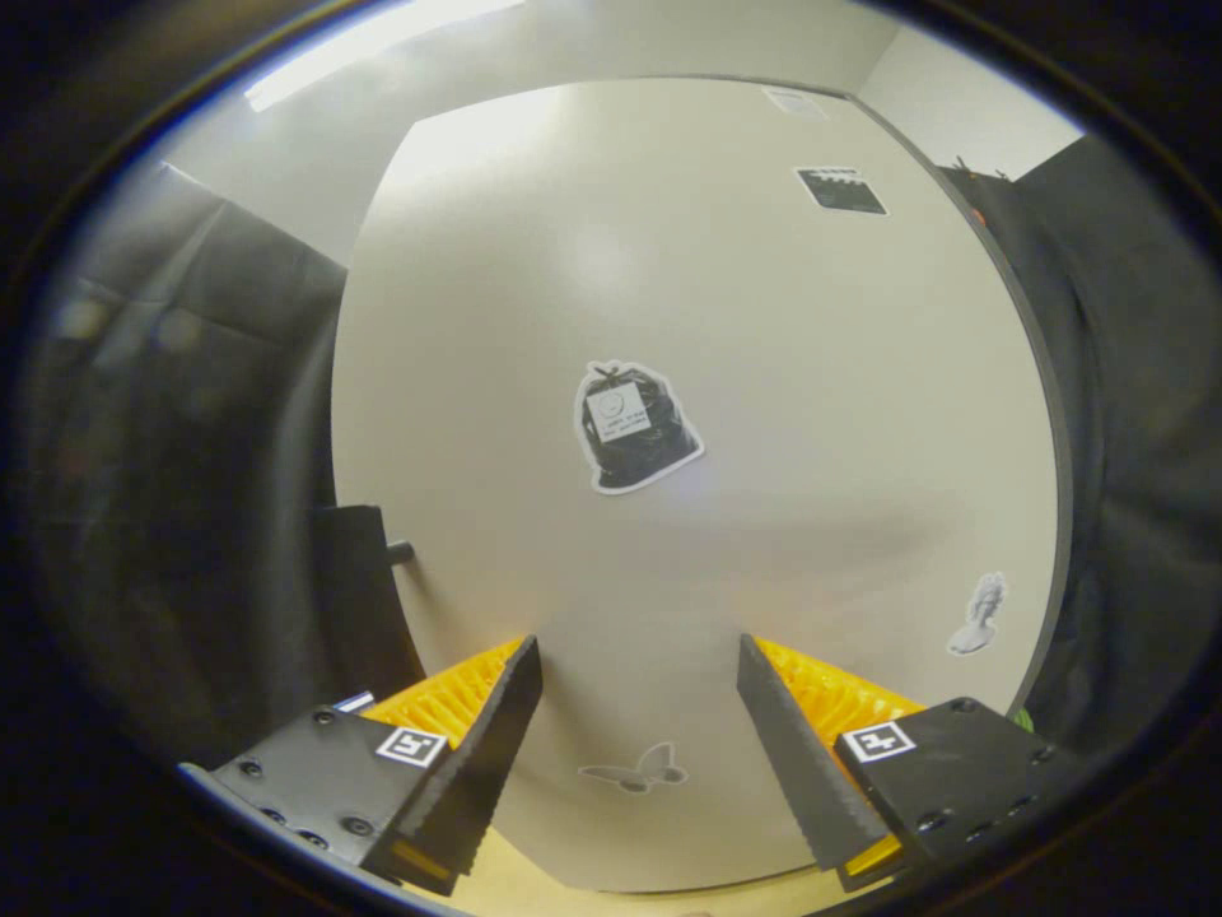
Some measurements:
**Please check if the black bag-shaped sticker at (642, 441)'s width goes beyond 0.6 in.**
yes

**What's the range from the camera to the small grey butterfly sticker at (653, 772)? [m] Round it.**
0.13 m

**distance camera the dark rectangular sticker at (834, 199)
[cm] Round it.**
15 cm

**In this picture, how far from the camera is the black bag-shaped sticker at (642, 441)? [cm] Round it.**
14 cm

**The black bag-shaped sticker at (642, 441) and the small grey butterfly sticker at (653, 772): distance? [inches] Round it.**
6 in

